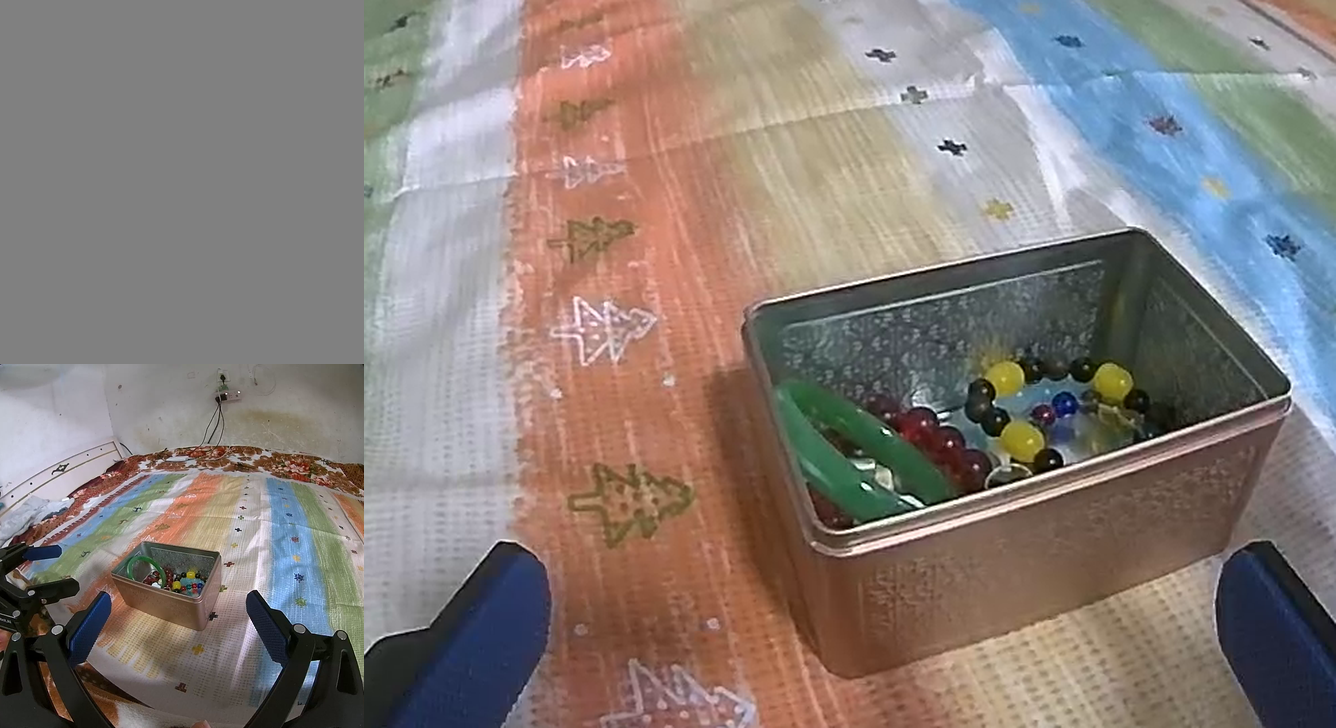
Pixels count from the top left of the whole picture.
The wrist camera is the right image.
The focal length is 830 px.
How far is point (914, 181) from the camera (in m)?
0.419
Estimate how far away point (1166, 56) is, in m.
0.560
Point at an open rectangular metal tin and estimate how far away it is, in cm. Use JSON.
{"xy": [1051, 527], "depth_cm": 20.5}
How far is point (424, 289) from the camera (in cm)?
33.6
